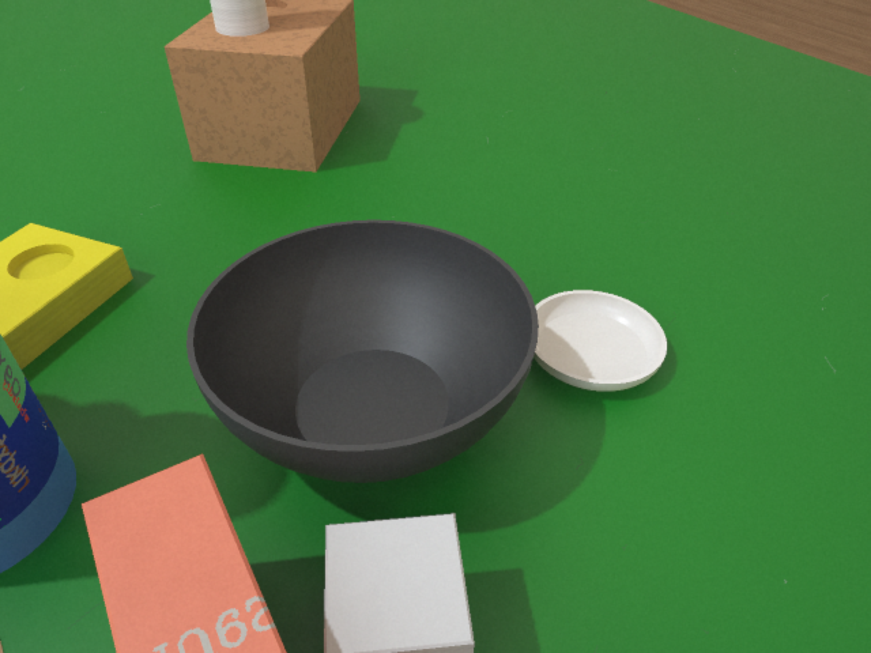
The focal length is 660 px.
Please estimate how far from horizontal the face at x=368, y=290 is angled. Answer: 53 deg.
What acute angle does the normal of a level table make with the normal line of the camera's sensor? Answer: 49 deg.
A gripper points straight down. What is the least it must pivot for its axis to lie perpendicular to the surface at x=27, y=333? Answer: 90 deg.
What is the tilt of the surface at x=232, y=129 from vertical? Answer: 0 deg.
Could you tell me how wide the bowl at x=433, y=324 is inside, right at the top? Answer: 4 in.
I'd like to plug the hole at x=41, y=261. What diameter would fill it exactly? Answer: 1 in.
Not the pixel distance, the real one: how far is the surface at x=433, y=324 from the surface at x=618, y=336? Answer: 3 in.
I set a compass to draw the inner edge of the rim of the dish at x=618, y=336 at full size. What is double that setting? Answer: 2 in.
